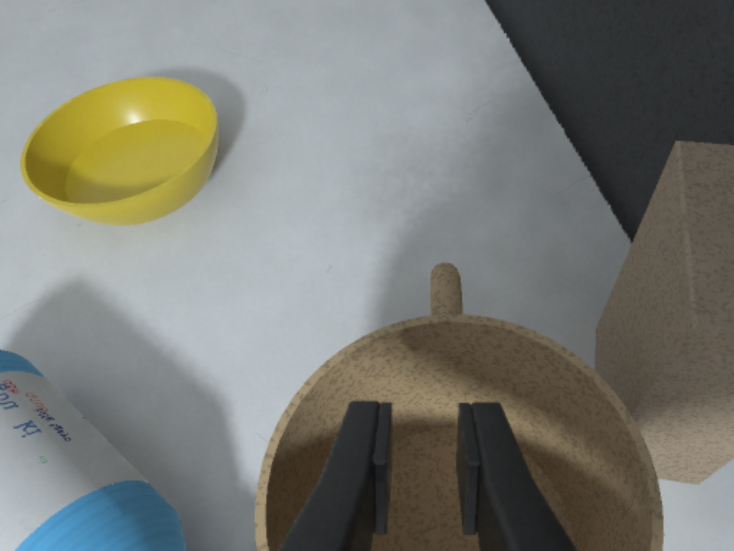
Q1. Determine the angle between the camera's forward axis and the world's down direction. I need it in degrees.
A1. 37°

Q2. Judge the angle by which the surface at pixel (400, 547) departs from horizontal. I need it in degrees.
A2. 0°

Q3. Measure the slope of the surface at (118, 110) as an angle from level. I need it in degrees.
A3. 65°

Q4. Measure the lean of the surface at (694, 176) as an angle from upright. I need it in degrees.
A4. 90°

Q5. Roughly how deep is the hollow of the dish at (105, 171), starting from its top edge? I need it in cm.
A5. 2.1 centimetres

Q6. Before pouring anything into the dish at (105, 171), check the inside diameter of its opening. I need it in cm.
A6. 9.4 centimetres

